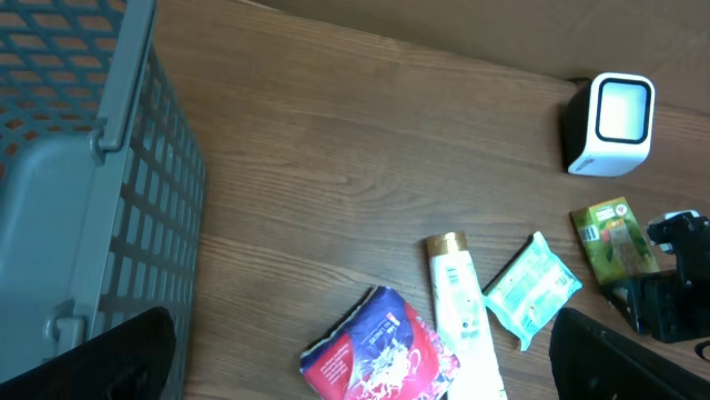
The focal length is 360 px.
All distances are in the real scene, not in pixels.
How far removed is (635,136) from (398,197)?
1.068 ft

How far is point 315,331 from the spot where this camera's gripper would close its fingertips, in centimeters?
37.0

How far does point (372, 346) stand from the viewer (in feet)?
1.25

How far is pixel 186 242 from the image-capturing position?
391 mm

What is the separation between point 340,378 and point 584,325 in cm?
33.9

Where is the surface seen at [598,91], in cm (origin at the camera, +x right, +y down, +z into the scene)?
(32.2, -14.6, 47.5)

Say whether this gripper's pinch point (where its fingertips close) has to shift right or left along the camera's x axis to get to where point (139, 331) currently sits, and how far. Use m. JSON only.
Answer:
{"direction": "left", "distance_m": 0.048}

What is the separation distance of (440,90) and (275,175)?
285 millimetres

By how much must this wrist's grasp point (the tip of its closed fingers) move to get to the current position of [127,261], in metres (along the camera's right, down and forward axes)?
(-0.155, 0.007, 0.148)

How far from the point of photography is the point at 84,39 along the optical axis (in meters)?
0.31

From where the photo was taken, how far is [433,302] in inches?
18.05

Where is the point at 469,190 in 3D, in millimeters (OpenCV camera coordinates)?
(161, -15, 510)

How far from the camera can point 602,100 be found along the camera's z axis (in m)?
0.47

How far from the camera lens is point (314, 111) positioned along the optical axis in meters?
0.54

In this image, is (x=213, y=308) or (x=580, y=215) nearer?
(x=213, y=308)

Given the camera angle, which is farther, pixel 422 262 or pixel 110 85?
pixel 422 262

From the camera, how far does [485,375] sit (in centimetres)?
41.0

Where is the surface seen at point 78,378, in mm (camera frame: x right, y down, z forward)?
(-50, 32, 64)

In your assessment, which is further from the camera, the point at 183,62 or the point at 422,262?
the point at 183,62

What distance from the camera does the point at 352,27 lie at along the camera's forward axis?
0.59 metres

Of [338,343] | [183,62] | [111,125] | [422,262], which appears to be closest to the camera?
[111,125]

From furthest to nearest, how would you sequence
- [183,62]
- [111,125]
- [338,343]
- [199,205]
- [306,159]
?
[183,62] → [306,159] → [199,205] → [338,343] → [111,125]

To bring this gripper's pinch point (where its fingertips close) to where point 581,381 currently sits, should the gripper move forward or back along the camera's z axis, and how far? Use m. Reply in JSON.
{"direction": "back", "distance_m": 0.018}

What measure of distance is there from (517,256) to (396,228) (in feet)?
0.55

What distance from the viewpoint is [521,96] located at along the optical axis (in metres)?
0.57

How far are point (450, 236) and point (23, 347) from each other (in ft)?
1.61
